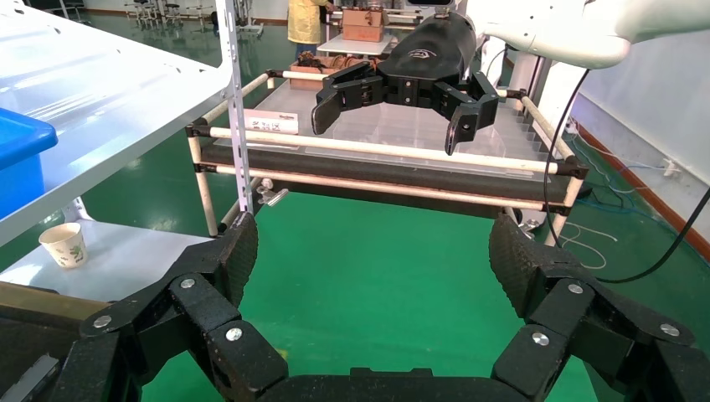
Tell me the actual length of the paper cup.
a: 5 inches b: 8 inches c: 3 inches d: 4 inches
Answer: d
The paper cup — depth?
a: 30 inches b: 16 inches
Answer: a
